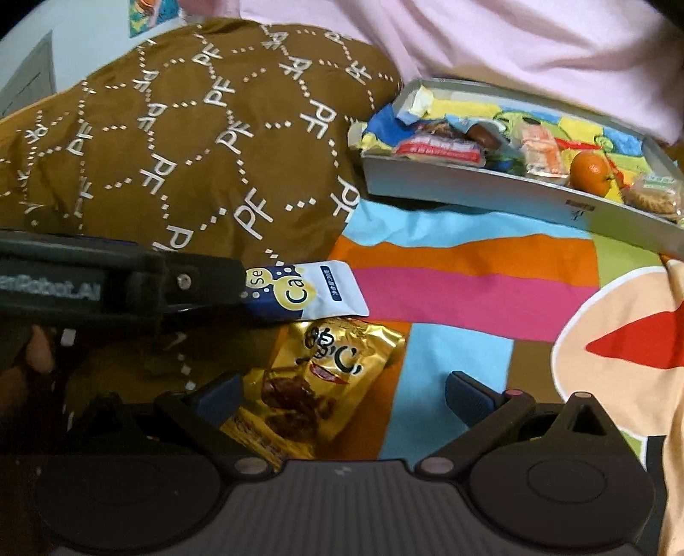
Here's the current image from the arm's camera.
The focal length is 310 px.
If I drew a straight line from the surface at (542,290) to the surface at (434,339), how long would it be? [inches]

Approximately 3.1 inches

Find the distance between the surface at (429,430) and the surface at (585,105). [inches]

Approximately 17.6 inches

Do you think the surface at (237,338) or the surface at (585,105) is closer to the camera?

The surface at (237,338)

